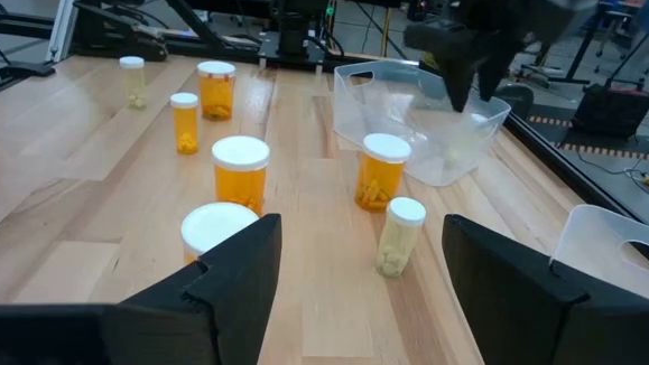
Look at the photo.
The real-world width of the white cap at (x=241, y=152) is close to 45 mm.
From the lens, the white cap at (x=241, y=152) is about 295 mm away.
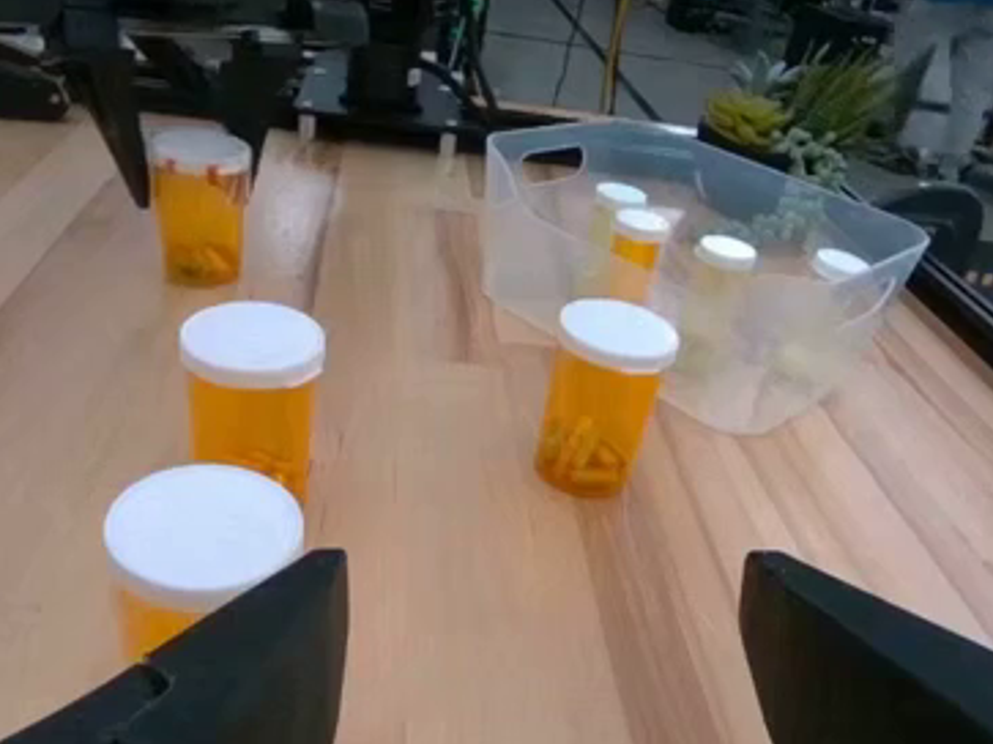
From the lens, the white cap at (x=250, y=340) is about 289 mm away.
